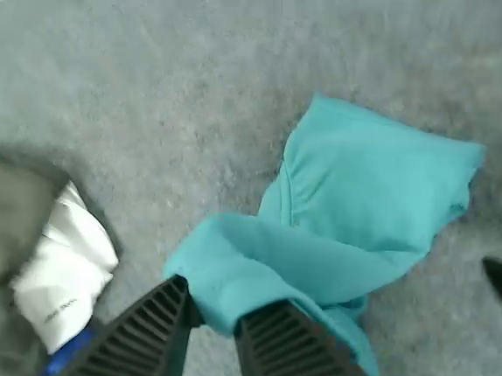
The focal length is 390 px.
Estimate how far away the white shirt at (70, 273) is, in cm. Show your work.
Real span: about 5.5 cm
Opposite edges: (34, 253), (101, 290)
Span in pixels = sqrt((101 - 34)^2 + (290 - 253)^2) = 77 px
Depth = focal length * real span / span in pixels = 390 * 5.5 / 77 = 27.9 cm
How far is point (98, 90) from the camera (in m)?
0.334
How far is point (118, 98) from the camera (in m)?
0.331
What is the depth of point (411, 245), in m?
0.252
